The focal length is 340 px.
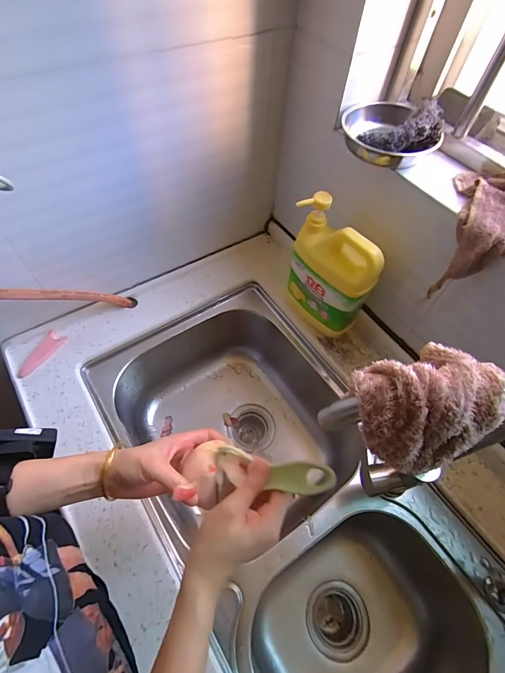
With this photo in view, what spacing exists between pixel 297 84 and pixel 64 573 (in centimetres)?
67.3

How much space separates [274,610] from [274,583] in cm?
3.8

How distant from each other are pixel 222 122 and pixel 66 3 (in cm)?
23.3

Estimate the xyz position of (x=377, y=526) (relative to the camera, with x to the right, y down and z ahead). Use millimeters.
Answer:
(226, 344, 619)

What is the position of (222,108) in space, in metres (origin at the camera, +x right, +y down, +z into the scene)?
(-0.046, -0.351, 0.524)

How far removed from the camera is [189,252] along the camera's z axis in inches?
27.76

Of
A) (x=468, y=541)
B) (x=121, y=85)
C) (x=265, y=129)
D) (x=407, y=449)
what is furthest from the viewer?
(x=265, y=129)

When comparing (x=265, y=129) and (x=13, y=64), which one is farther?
(x=265, y=129)

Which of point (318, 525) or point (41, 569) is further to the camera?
point (318, 525)

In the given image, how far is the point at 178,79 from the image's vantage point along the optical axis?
1.517 ft

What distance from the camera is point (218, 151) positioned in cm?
57.4

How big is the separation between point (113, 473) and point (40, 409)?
298 mm

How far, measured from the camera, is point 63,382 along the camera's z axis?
0.585m

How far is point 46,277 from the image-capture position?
0.567 m

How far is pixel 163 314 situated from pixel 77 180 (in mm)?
269

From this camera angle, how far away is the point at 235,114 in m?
0.545

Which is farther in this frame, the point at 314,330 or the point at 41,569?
the point at 314,330

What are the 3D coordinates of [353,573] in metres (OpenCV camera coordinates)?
(0.184, 0.431, 0.621)

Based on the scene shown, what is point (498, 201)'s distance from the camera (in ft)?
1.373

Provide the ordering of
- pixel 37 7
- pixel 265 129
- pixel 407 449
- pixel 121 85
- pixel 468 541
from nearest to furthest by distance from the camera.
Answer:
1. pixel 407 449
2. pixel 37 7
3. pixel 121 85
4. pixel 468 541
5. pixel 265 129

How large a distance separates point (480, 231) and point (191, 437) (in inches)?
16.37

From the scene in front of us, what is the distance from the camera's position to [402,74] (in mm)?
481

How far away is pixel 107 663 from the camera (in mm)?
272
